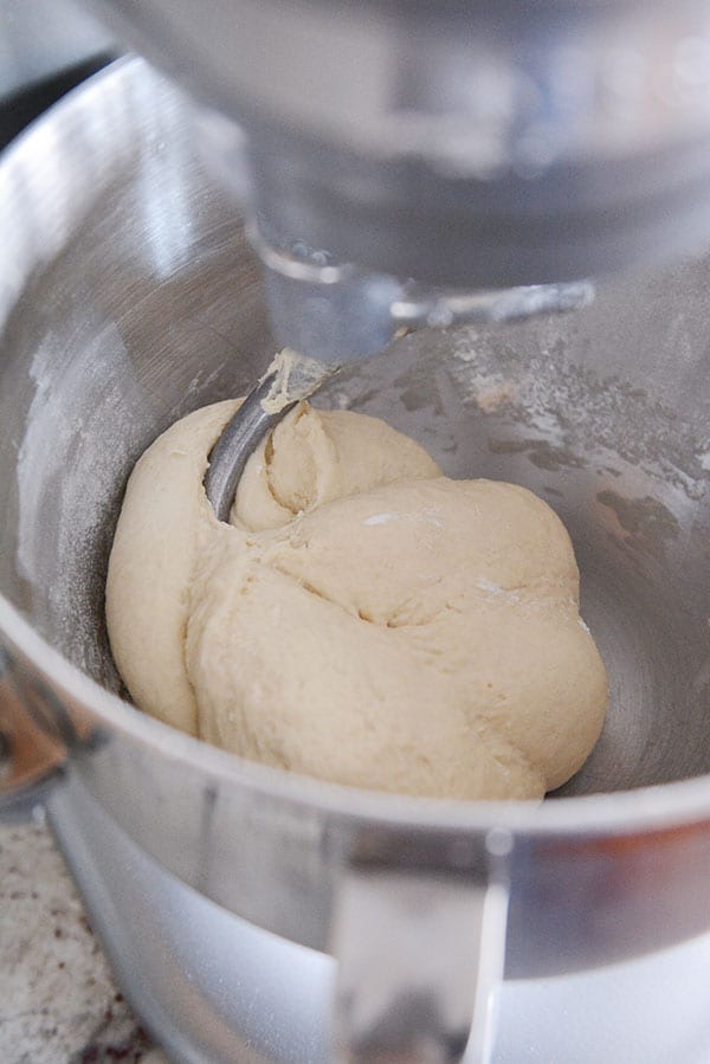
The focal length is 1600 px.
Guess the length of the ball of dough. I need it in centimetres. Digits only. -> 16.0
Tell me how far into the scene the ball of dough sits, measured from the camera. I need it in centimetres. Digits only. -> 49.9
